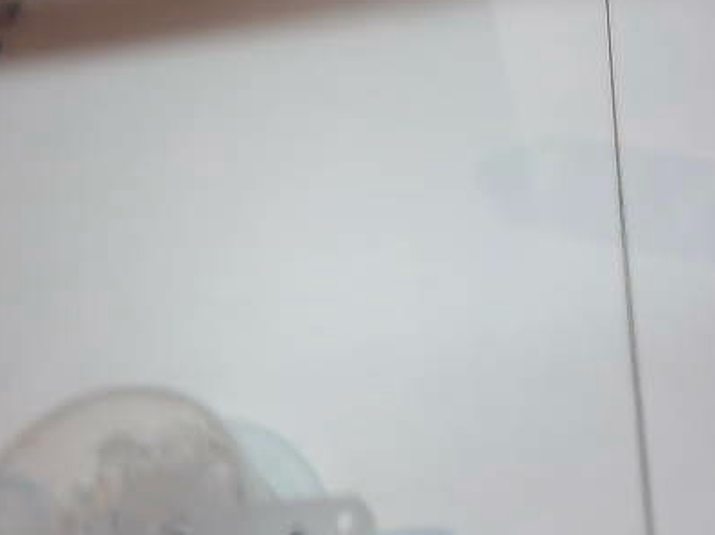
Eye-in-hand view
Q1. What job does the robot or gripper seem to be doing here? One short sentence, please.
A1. No clear task can be made out, as the blurry view is mostly an empty pale surface.

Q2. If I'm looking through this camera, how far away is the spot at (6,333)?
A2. Approximately 21 inches.

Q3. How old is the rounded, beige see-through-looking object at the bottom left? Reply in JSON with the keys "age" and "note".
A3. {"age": null, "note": "The photo can't show how old it is."}

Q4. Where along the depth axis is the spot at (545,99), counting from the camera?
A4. Approximately 20 inches.

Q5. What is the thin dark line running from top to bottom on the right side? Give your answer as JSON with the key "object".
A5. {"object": "possibly a seam or gap between two pale panels, though the blur makes it hard to be sure"}

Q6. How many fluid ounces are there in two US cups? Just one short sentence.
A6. Two US cups hold 16 US fluid ounces.

